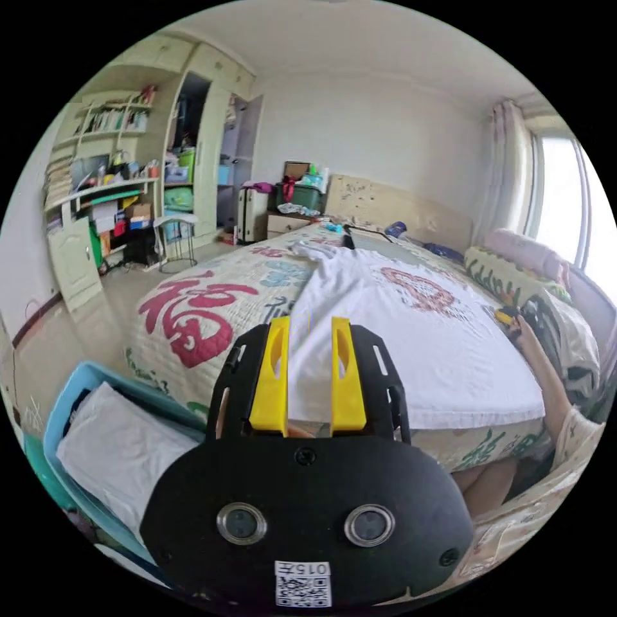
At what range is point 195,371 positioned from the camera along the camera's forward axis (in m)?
0.294

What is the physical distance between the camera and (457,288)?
0.814 meters

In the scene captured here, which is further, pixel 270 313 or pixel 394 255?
pixel 394 255

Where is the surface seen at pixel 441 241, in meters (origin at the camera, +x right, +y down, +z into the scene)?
(2.352, -1.325, 2.611)

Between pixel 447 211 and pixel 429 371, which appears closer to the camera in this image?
pixel 429 371

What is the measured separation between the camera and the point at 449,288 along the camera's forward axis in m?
0.776

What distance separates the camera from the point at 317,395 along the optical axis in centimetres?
27.6

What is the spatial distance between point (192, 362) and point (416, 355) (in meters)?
0.452

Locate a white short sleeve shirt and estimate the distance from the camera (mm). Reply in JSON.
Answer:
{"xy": [398, 334], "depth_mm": 392}

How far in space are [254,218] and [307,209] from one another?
3.113 ft

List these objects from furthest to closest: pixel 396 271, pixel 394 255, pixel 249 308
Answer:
pixel 394 255
pixel 396 271
pixel 249 308

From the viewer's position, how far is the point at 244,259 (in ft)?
2.128

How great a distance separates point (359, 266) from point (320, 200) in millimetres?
2689

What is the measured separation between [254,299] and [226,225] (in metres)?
3.780

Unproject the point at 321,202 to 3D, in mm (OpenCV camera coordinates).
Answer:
(166, -1980, 2827)

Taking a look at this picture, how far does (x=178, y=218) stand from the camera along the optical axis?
1.671 m

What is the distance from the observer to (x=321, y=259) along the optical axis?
0.719m

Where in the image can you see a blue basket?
(64, 411)

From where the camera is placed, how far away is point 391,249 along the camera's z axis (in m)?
1.471
